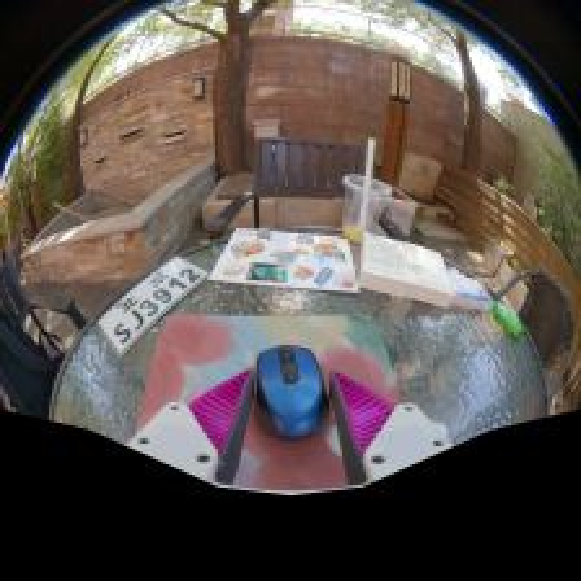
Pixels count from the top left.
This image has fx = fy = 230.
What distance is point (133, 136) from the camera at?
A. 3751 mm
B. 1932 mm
B.
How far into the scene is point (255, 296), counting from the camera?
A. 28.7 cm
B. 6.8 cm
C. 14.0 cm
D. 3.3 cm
A.
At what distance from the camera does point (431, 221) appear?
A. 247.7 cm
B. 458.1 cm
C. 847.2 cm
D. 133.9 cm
A.
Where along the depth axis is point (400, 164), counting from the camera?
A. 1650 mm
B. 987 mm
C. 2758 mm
A.
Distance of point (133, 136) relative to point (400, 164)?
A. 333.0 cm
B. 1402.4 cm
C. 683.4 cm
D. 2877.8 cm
A.
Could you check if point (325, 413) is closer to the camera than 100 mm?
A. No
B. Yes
A.
